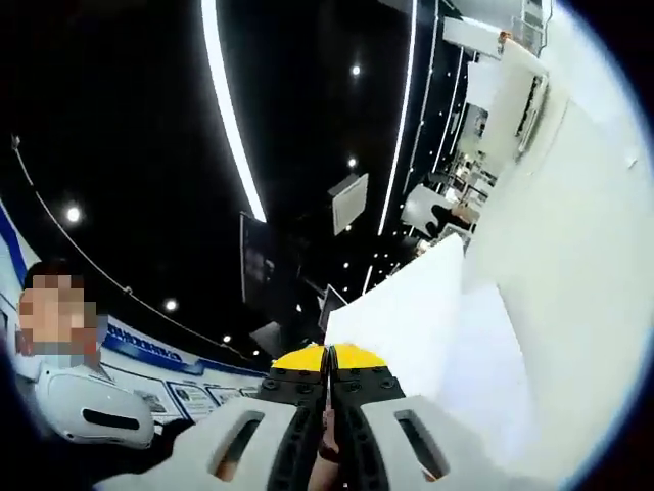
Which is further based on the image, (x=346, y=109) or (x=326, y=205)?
(x=326, y=205)

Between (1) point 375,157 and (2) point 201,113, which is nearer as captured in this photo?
(2) point 201,113

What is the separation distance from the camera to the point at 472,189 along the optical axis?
112.09 inches

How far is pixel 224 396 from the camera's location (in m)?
2.17

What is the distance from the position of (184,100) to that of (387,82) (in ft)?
10.57

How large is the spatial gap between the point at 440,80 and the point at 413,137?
80.37 inches

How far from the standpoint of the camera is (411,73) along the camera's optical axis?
2.75 meters

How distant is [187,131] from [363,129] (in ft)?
8.88

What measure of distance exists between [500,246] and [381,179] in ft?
14.51

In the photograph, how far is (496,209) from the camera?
1.854 ft

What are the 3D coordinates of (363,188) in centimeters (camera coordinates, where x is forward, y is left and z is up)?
(368.1, -62.4, 105.7)

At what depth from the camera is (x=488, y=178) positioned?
13.061 feet

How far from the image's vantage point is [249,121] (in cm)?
192.8

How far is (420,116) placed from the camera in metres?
4.08

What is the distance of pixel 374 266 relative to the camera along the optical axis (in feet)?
20.00

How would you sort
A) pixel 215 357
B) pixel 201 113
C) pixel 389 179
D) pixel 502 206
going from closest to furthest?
1. pixel 502 206
2. pixel 201 113
3. pixel 215 357
4. pixel 389 179

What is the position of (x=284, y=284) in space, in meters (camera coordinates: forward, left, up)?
(0.965, 0.199, -0.167)
